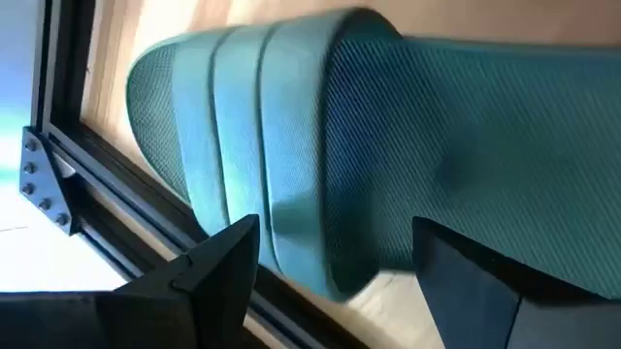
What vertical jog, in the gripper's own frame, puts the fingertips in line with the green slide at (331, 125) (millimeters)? up 36 millimeters
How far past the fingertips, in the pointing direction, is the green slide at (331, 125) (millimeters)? 7 millimeters
